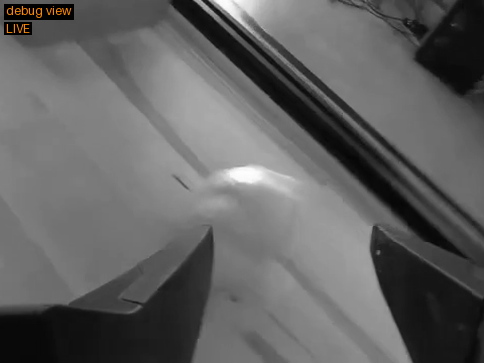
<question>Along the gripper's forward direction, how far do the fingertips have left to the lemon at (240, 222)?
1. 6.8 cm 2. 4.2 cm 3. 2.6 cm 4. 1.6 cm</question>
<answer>3</answer>
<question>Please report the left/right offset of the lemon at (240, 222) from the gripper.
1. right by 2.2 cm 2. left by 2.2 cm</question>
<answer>2</answer>
